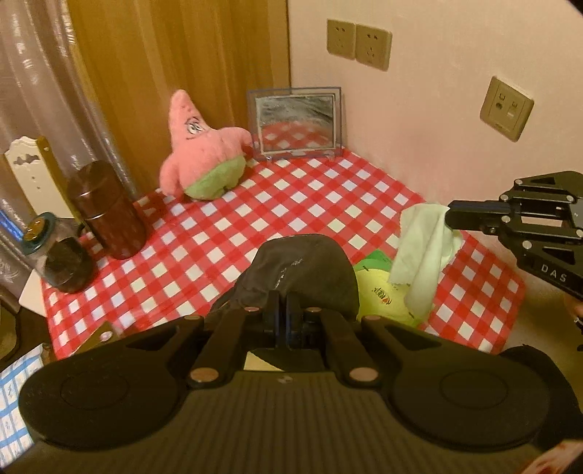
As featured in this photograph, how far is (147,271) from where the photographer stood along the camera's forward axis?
1.629 feet

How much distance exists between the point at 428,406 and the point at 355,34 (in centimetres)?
62.7

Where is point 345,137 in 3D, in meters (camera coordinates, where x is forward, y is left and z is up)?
(0.686, -0.164, 0.252)

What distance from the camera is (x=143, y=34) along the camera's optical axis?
37.7cm

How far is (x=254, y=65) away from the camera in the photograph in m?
0.60

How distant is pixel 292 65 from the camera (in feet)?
2.19

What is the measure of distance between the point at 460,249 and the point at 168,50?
0.74m

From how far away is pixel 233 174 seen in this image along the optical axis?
575 millimetres

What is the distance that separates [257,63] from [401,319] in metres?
0.65

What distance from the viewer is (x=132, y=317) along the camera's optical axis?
434 mm

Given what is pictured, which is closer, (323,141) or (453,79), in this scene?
(453,79)

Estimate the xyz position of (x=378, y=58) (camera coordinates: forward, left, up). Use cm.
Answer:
(45.4, -19.3, 35.6)

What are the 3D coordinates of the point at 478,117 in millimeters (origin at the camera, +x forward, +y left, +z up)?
(362, -346, 203)

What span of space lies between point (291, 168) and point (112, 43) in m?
0.51

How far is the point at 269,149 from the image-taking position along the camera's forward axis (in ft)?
2.12

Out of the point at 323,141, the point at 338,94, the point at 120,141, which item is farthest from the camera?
the point at 323,141

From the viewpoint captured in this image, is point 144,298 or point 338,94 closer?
point 144,298

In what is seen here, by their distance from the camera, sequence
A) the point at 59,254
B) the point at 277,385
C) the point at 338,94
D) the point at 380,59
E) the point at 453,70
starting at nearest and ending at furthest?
the point at 277,385 < the point at 453,70 < the point at 59,254 < the point at 380,59 < the point at 338,94

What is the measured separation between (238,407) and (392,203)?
1.913 feet

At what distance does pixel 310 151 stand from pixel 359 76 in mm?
226

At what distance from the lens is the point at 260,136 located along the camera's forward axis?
0.62 m

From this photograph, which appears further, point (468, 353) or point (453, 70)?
point (453, 70)

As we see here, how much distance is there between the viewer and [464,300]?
415 millimetres
